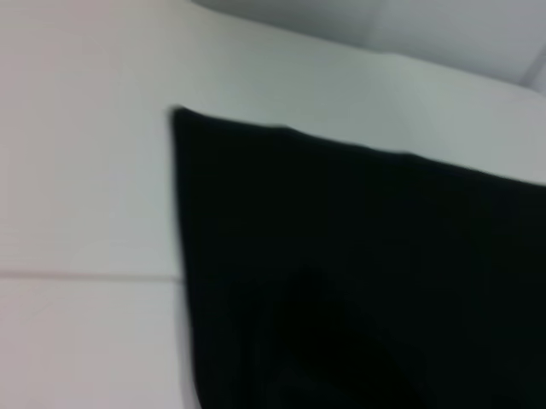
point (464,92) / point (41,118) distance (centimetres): 72.0
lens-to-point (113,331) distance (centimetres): 29.6
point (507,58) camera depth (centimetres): 103.9
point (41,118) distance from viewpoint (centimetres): 43.1
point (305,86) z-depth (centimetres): 68.8
